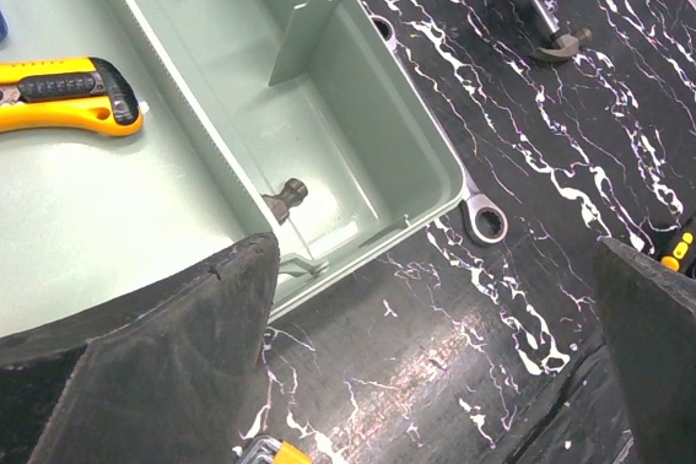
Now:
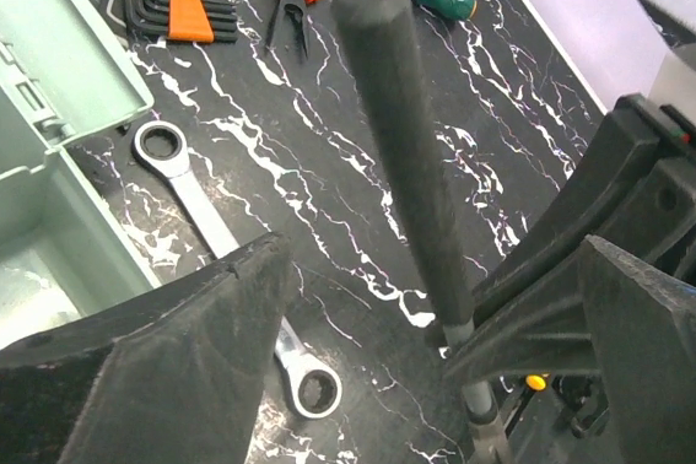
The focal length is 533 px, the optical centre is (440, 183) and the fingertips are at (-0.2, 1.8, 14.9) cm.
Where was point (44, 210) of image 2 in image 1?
[317, 49]
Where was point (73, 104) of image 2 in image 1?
out of view
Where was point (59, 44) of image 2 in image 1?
out of view
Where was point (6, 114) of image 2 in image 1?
out of view
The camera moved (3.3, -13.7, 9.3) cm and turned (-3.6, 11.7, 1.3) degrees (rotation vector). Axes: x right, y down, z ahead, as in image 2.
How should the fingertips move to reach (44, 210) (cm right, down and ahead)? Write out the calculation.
Same point in image 1: (317, 49)
Lens distortion: small
Without the rotation = (317, 49) rotated by (3.6, -11.7, -1.3) degrees = (187, 6)
Shift in y = 6 - 210 = -204 px
Pixels from centre = 6 - 183 = -177 px
Depth = (focal length * move down - pixels from centre * move ahead) / shift = (533 * (-13.7) - (-177) * 9.3) / (-204) = (-7302.1 - (-1646.1)) / (-204) = -5656 / (-204) = 27.7 cm
Right of the camera ~ -20.9 cm
Down from the camera ~ 1.4 cm
Offset = (right, down, depth) - fingertips = (-20.9, 1.4, 27.7) - (-0.2, 1.8, 14.9) = (-20.7, -0.4, 12.8) cm
Between the fingers? no
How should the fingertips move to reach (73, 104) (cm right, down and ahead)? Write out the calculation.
Same point in image 1: out of view, so can't triangulate
Depth ~ 25.4 cm
Right of the camera ~ -17.8 cm
Down from the camera ~ -3.8 cm
Offset = (right, down, depth) - fingertips = (-17.8, -3.8, 25.4) - (-0.2, 1.8, 14.9) = (-17.6, -5.6, 10.5) cm
Between the fingers? no
